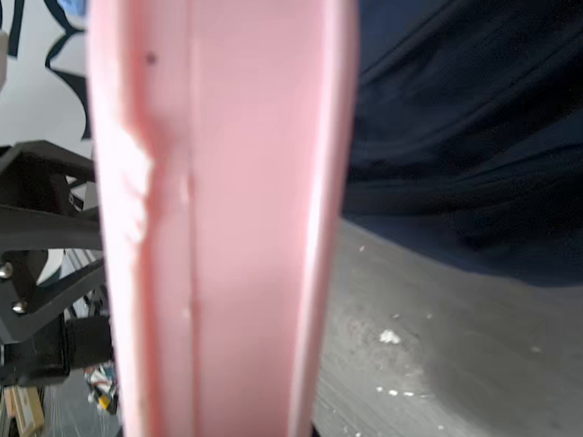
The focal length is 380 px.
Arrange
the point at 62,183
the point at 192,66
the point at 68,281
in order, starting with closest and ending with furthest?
1. the point at 192,66
2. the point at 68,281
3. the point at 62,183

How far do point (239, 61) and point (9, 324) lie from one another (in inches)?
7.27

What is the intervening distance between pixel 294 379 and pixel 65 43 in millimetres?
725

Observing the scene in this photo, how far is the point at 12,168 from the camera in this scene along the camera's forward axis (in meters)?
0.18

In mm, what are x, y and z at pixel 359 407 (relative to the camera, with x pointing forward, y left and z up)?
(254, -39, -109)

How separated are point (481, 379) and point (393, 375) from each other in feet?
0.15

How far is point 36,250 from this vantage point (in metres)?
0.17

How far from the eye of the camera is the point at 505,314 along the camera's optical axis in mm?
200

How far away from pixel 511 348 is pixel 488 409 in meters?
0.03

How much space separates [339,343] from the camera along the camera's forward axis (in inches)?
10.40

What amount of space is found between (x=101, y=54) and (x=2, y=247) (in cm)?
15.4

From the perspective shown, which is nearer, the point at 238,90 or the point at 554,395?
the point at 238,90

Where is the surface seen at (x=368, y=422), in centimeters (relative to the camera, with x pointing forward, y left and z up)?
(24.9, -4.3, -11.5)

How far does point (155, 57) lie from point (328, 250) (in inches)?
1.35

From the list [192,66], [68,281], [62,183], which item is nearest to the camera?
[192,66]

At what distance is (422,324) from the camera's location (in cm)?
22.7

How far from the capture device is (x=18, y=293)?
0.16 m

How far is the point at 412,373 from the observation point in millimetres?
230

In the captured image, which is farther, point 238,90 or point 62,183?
point 62,183

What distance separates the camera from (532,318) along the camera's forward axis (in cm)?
19.4

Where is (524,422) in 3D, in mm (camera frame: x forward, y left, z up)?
(196, -100, -84)

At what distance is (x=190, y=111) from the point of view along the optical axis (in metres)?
0.04
